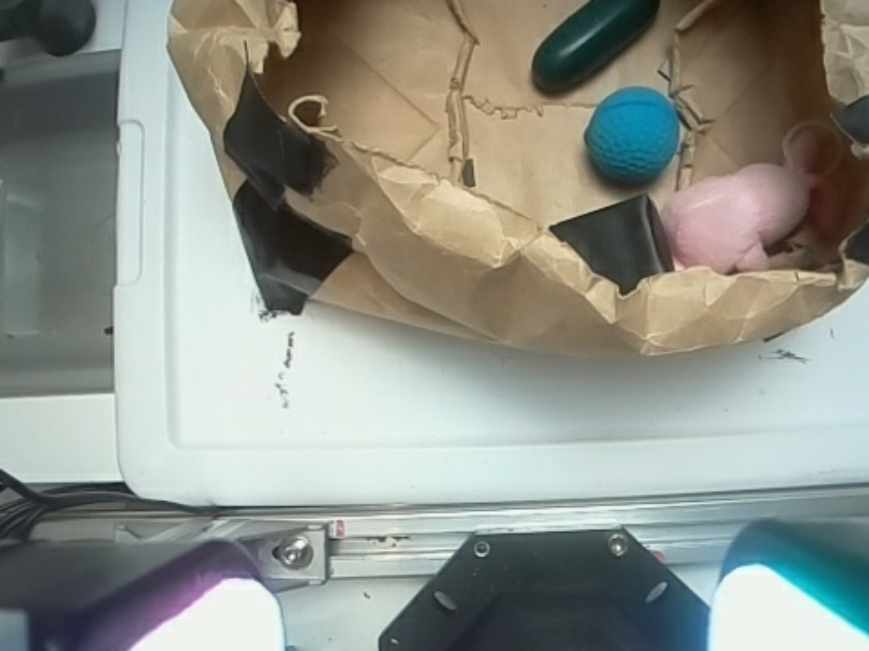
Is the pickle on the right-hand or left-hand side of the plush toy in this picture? left
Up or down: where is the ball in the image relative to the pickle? down
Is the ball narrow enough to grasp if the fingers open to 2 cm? No.
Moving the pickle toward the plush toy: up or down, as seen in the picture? down
